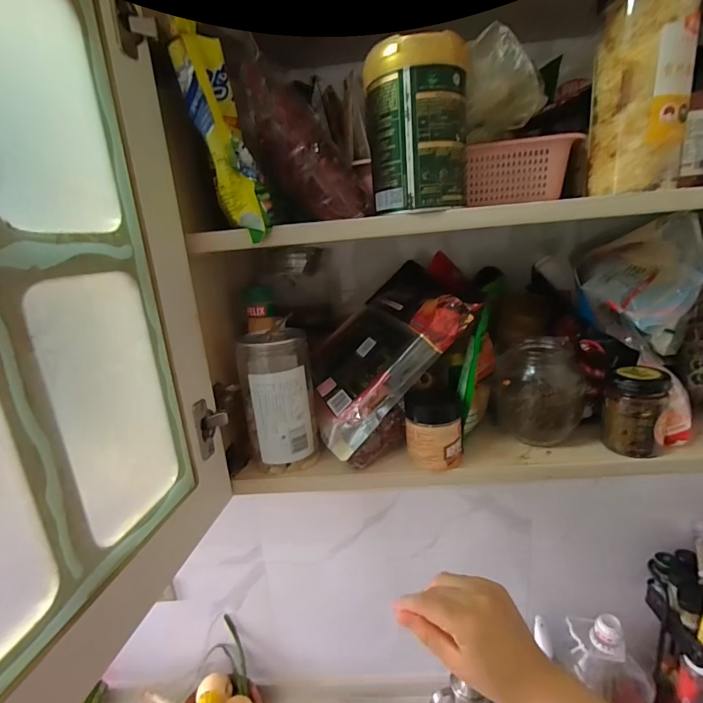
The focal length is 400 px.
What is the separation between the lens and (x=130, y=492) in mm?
313

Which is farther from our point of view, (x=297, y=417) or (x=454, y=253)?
(x=454, y=253)

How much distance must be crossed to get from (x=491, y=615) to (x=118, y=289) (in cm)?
40.0

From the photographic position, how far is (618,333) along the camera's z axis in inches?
18.93

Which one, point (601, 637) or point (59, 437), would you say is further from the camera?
point (601, 637)

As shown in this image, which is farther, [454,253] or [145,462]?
[454,253]

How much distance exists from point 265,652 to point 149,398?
2.697 ft

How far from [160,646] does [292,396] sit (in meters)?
0.939

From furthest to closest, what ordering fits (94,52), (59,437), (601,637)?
(601,637) → (94,52) → (59,437)

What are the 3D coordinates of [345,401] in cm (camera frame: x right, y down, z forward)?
(-0.7, 5.7, 45.8)

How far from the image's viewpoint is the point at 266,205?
15.73 inches

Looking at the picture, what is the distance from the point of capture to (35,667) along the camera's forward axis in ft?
0.758

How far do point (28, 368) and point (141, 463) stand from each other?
0.124 m

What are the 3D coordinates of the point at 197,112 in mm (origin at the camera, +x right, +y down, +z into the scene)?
(-138, -214, 358)

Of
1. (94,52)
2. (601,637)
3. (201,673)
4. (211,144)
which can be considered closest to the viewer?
(94,52)

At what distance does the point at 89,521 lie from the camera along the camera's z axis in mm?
273

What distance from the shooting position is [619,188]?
414 millimetres

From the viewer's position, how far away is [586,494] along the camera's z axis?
78.9 centimetres

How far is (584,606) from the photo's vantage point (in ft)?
2.607

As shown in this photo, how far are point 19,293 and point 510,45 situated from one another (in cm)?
43.2

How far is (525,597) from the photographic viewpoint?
2.725ft

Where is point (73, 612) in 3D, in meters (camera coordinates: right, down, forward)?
(-0.180, 0.169, 0.259)

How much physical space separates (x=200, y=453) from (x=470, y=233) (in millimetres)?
655
